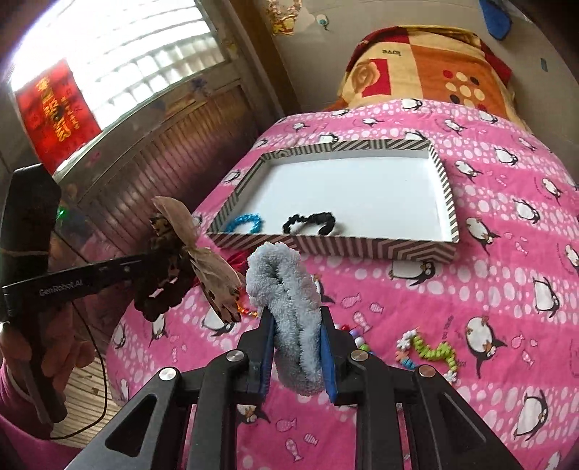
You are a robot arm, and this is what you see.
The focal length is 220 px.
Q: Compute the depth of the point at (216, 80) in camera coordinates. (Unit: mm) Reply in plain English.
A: The camera sees the point at (216, 80) at a depth of 496 millimetres.
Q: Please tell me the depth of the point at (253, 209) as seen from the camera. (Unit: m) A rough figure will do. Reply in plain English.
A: Seen from the camera, the point at (253, 209) lies at a depth of 0.37 metres.
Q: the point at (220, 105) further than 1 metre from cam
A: No
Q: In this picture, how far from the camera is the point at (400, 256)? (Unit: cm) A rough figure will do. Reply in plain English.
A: The point at (400, 256) appears at a camera distance of 22 centimetres.
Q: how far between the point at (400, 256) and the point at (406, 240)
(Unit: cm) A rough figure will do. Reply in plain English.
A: Going straight from the point at (400, 256) to the point at (406, 240) covers 3 centimetres.
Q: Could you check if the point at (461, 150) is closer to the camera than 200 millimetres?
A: No
